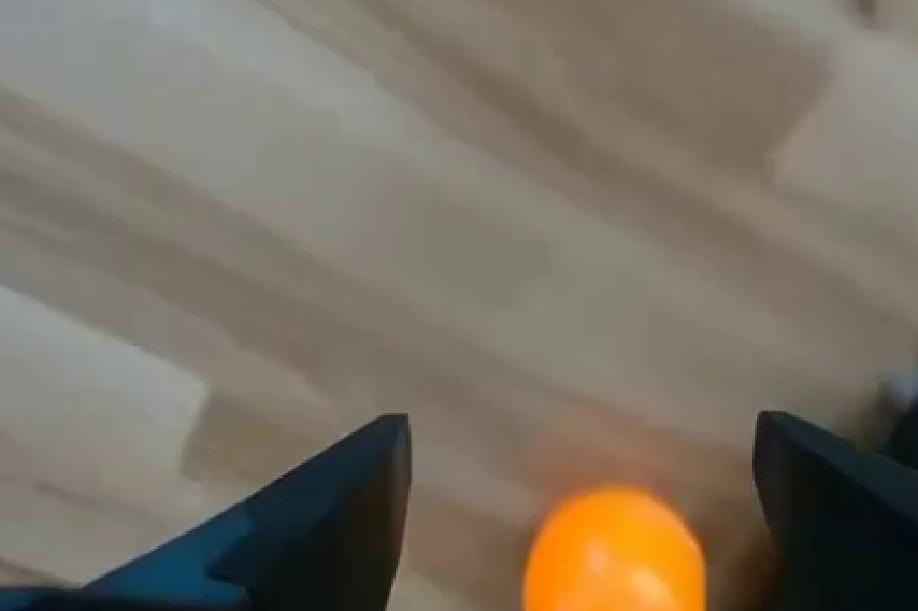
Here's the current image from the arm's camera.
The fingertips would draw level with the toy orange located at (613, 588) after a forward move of 5 cm.
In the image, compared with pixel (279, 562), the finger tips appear higher.
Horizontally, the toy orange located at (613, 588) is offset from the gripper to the right.
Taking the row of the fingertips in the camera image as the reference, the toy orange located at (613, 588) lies below it.
